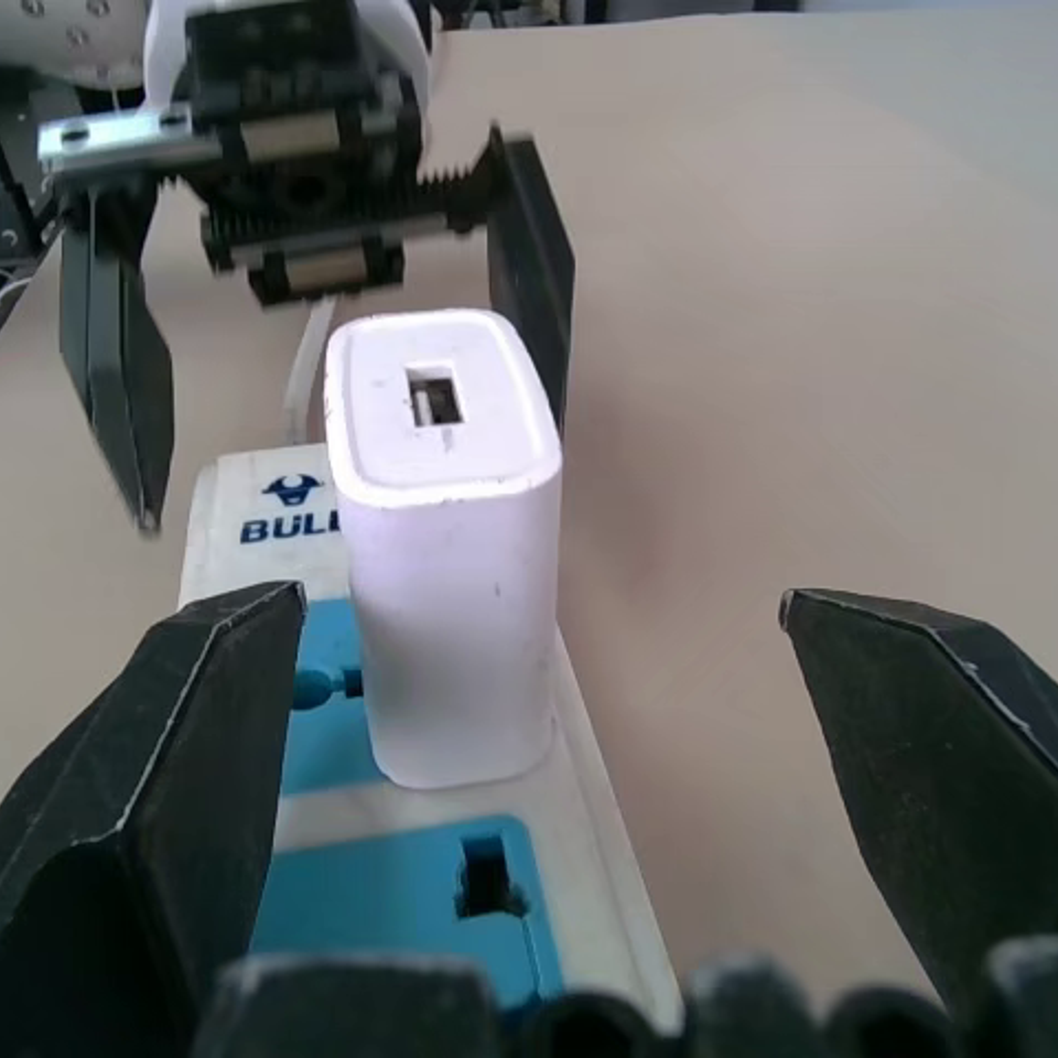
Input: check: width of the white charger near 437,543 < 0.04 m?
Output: yes
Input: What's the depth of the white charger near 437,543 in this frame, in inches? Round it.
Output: That's 3 in.
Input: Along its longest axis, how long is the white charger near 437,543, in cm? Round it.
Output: 6 cm end to end.
